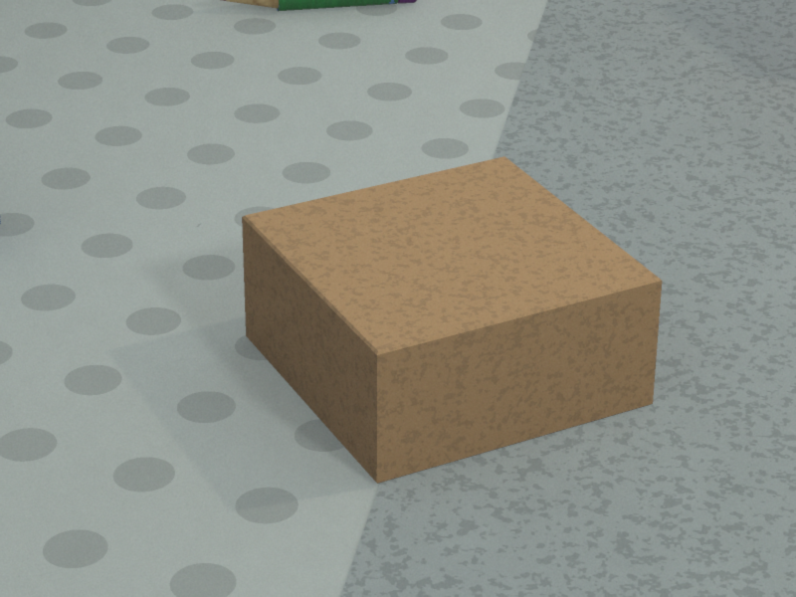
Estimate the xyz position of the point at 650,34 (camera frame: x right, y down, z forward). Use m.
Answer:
(0.116, -0.121, 0.995)

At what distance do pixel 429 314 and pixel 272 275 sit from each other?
0.228 feet

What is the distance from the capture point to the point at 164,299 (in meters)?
0.780

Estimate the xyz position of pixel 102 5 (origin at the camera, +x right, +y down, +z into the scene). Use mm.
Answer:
(-139, -138, 1023)

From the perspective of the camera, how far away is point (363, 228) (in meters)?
0.724

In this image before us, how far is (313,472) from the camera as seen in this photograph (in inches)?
26.98

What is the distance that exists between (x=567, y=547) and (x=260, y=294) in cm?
14.9

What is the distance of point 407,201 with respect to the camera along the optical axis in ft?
2.432

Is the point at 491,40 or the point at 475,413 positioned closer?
the point at 475,413

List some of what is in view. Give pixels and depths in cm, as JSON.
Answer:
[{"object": "box", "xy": [449, 314], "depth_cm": 67.4}]

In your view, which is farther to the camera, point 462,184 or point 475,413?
point 462,184

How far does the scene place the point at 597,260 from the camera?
0.706 meters

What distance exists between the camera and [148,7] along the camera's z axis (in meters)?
1.021

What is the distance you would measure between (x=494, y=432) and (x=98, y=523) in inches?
5.06

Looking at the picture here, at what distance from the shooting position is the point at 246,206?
844 millimetres

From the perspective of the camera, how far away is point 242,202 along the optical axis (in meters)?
0.847

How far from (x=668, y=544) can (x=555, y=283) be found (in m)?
0.094

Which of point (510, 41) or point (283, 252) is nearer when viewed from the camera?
point (283, 252)
